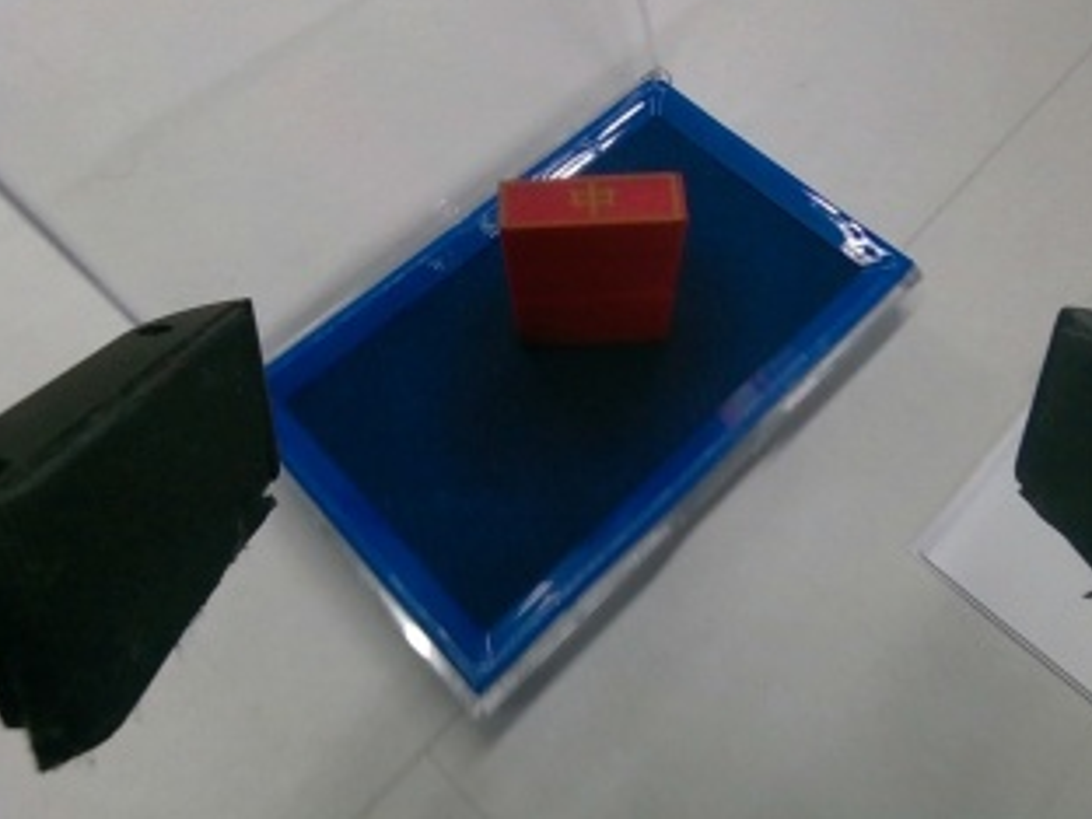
From the viewpoint of this photo, the small red stamp block seen at (593, 229) is 13.1 centimeters away.
For the small red stamp block seen at (593, 229), the width is 3.2 centimeters.
